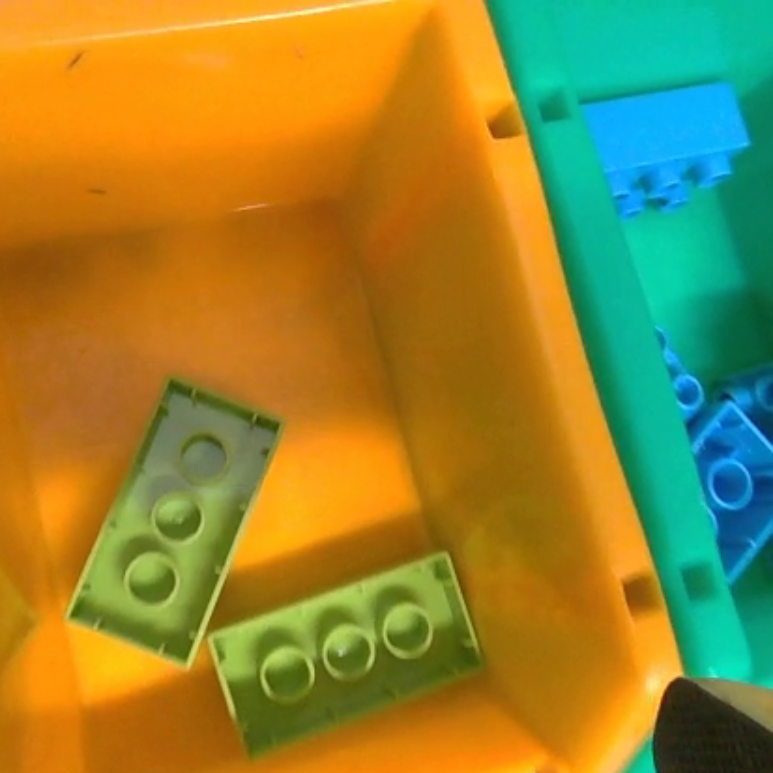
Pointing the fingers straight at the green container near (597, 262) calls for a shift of fifty-four millimetres to the right and forty-six millimetres up.
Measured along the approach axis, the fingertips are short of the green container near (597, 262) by sixty-one millimetres.
